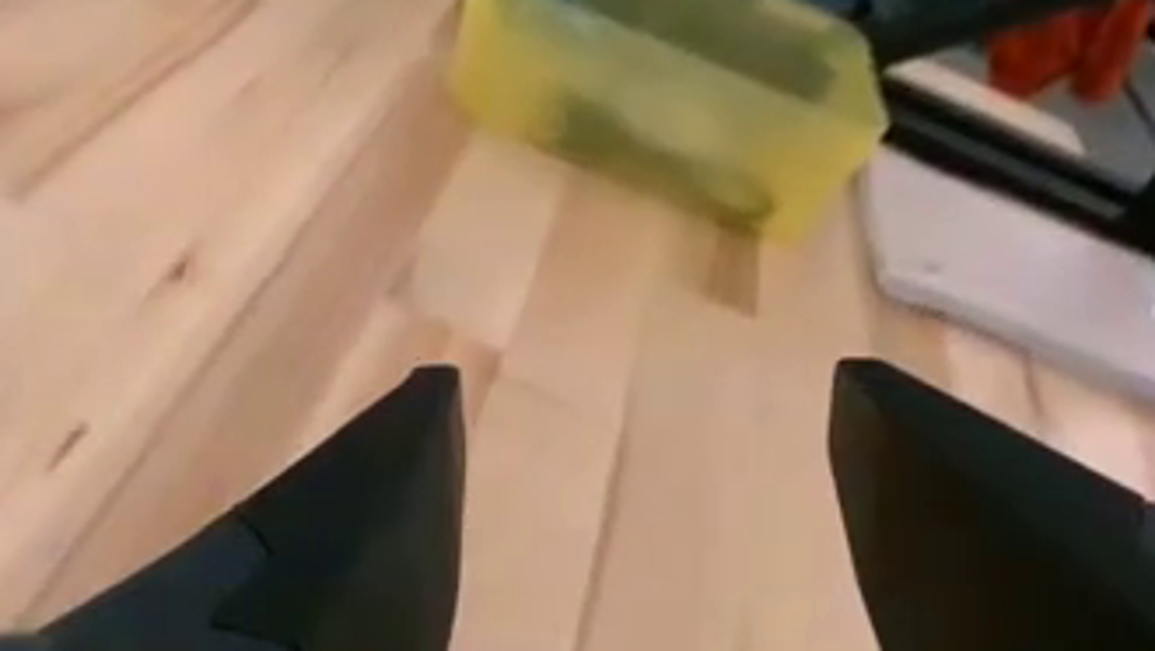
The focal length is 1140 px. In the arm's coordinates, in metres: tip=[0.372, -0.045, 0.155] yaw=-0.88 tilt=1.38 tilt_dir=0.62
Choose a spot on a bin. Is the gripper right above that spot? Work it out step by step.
Bin: at (670, 78)
Spot straight below the gripper: below the picture
Offset right in the picture ≈ 0.084 m
Offset up in the picture ≈ 0.348 m
Picture right, in the arm's axes = (cos(yaw), sin(yaw)) = (cos(-0.88), sin(-0.88)) = (0.637, -0.771)
Picture up, in the arm's axes = (-sin(yaw), cos(yaw)) = (0.771, 0.637)
Move = offset right * picture right + offset up * picture up = 0.084 * (0.637, -0.771) + 0.348 * (0.771, 0.637) = (0.322, 0.157) m
Goal = tip + move = (0.372, -0.045) + (0.322, 0.157) = (0.694, 0.112) m
Distance to move = sqrt(0.322^2 + 0.157^2) = 0.358 m
Lined up (within 0.02 m)? 0.358 >= 0.02, so no
